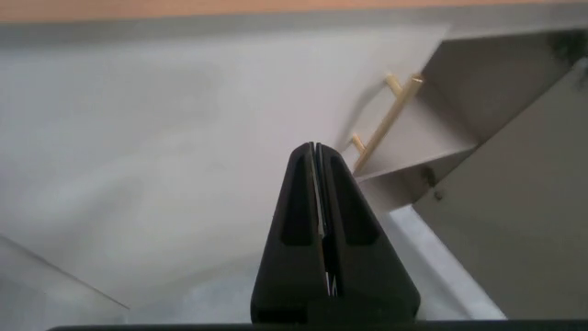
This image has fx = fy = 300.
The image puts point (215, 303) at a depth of 684 millimeters.
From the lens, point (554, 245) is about 612 millimeters away.
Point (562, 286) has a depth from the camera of 629 millimeters.
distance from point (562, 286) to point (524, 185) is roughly 234 millimeters
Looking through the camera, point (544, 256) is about 636 millimeters away.
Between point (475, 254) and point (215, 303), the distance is 672 millimeters.
